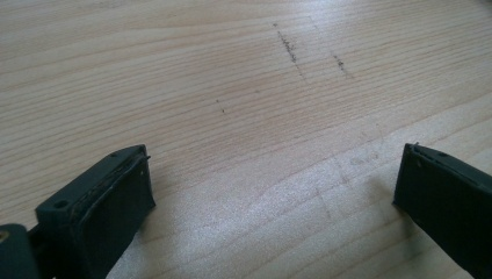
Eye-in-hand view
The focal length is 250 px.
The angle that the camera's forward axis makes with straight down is 26°.
